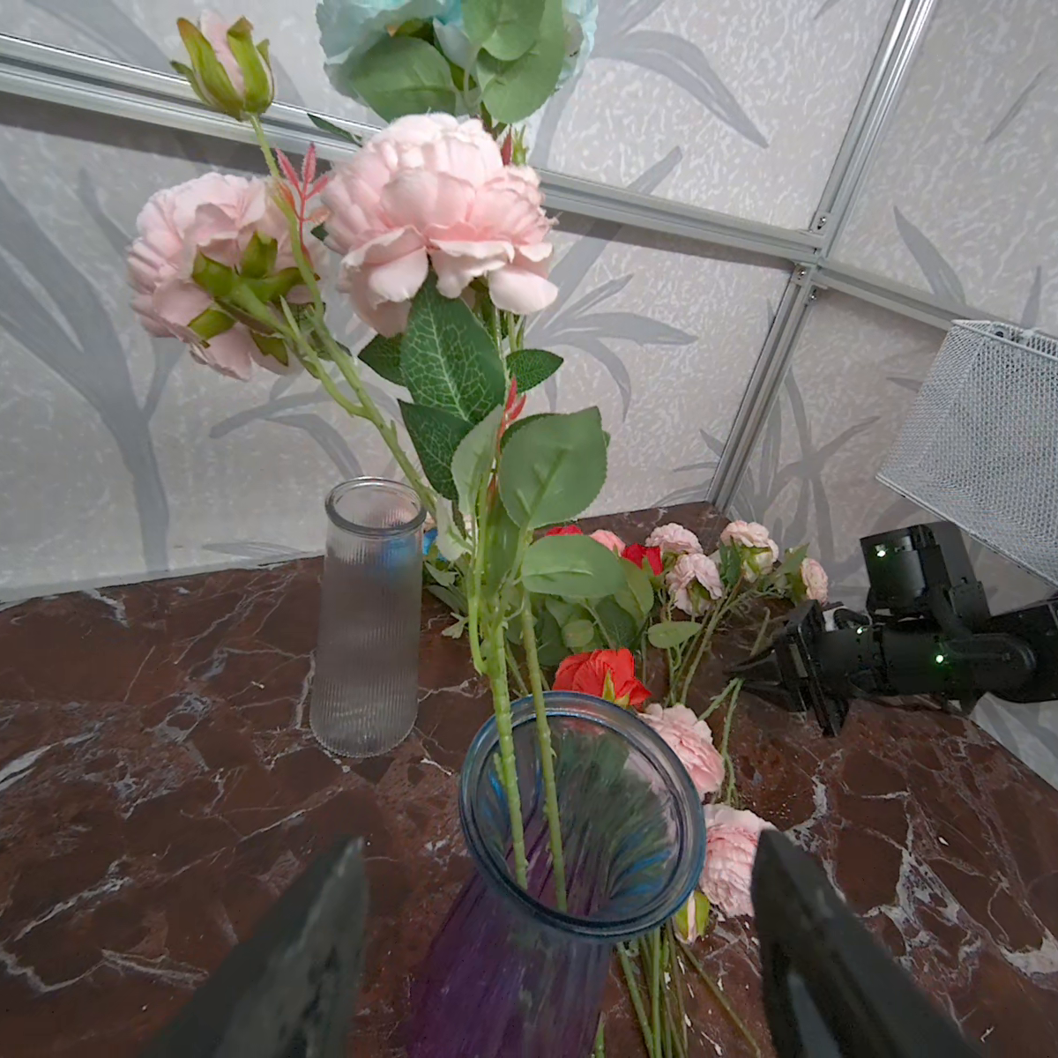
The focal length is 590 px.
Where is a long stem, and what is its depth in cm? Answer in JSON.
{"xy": [545, 736], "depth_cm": 26.8}
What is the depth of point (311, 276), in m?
0.227
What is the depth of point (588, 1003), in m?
0.274
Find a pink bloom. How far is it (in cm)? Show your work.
Pixel: (428, 204)
Opposite edges: (328, 237), (541, 202)
Span in pixels = sqrt((541 - 328)^2 + (237 - 202)^2) = 216 px
Real span: about 6.8 cm
Depth = focal length * real span / span in pixels = 590 * 6.8 / 216 = 18.6 cm
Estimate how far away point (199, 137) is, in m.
0.461
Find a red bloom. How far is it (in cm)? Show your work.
Pixel: (598, 674)
Opposite edges: (562, 662), (638, 681)
Span in pixels = sqrt((638 - 562)^2 + (681 - 662)^2) = 78 px
Real span: about 7.0 cm
Depth = focal length * real span / span in pixels = 590 * 7.0 / 78 = 52.9 cm
